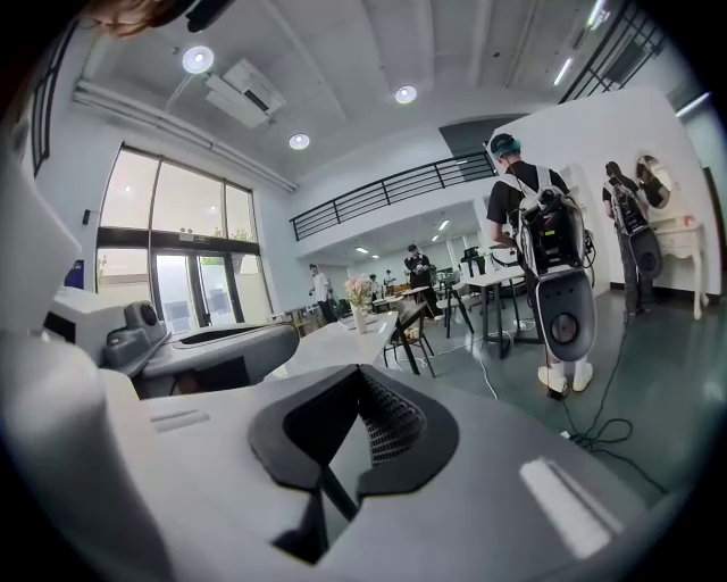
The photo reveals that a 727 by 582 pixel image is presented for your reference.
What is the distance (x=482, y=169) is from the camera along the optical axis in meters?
3.54

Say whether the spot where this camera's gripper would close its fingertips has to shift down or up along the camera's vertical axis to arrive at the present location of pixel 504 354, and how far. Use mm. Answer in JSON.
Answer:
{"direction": "down", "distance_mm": 625}

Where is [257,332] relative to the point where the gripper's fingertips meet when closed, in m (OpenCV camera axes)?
(-0.068, -0.019, 0.002)

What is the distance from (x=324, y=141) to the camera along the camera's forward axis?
4216 mm

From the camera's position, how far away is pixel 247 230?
3920mm

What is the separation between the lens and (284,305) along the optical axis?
4.32 m

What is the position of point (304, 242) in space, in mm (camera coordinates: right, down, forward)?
(-1796, -1327, 5128)

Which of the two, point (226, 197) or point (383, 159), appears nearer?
point (226, 197)

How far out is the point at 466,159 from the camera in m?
3.62

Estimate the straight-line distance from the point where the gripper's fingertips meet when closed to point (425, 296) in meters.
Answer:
3.13

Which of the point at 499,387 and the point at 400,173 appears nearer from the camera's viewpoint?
the point at 499,387

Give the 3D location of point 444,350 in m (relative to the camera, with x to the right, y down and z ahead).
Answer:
(0.975, 0.778, 1.846)

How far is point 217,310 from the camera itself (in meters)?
2.82

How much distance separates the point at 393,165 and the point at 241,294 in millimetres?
5144

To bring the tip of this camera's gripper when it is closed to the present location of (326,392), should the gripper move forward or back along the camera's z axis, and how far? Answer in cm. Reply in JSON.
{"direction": "back", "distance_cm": 2.6}

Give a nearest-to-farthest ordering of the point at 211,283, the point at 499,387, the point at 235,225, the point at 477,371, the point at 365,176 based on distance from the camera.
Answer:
the point at 499,387, the point at 477,371, the point at 211,283, the point at 235,225, the point at 365,176

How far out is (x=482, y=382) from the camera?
44.00 inches

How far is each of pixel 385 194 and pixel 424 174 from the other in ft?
3.92

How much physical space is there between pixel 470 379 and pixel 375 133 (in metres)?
6.01

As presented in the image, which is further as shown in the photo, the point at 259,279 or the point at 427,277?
the point at 259,279

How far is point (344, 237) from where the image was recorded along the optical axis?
471.3 cm

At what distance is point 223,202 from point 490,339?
568.0 centimetres

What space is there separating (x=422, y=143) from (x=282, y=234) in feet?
15.89

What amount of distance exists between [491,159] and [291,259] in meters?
6.42

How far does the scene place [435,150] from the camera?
3795 millimetres

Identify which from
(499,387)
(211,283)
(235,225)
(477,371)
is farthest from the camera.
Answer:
(235,225)

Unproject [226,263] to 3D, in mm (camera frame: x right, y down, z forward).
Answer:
(-2988, -483, 3183)
